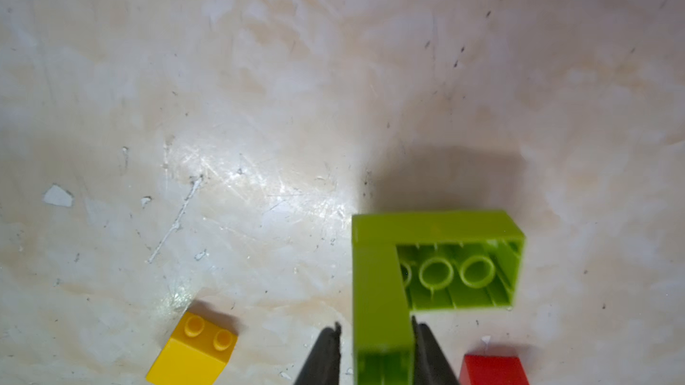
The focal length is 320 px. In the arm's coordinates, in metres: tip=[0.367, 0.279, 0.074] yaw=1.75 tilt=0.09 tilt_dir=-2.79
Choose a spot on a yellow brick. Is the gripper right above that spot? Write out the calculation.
Yellow brick: pixel (191, 361)
Spot straight below the gripper: (374, 343)
Gap right in the image: about -0.095 m
Gap up in the image: about -0.068 m
Image right, in the arm's axes = (cos(yaw), sin(yaw)) = (cos(1.75), sin(1.75)) = (-0.178, 0.984)
Image up, in the arm's axes = (-sin(yaw), cos(yaw)) = (-0.984, -0.178)
Move = gap right * image right + gap up * image up = -0.095 * (-0.178, 0.984) + (-0.068) * (-0.984, -0.178) = (0.084, -0.081) m
New position = tip + move = (0.367, 0.279) + (0.084, -0.081) = (0.451, 0.198) m
Distance to move = sqrt(0.084^2 + (-0.081)^2) = 0.117 m
Lined up (within 0.02 m)? 0.117 >= 0.02, so no
